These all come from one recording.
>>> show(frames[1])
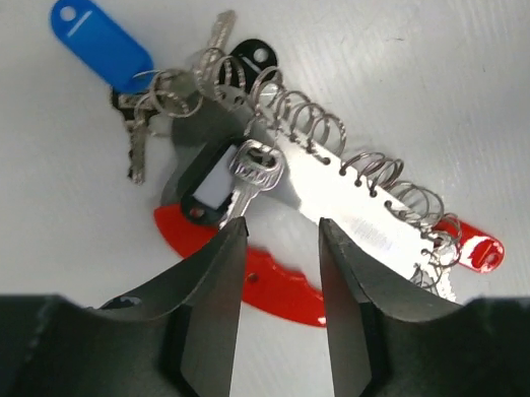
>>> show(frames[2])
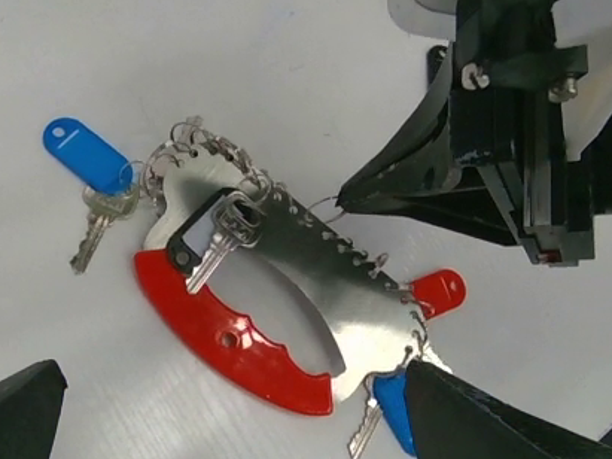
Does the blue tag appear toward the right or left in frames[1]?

Left

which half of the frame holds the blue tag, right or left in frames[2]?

Left

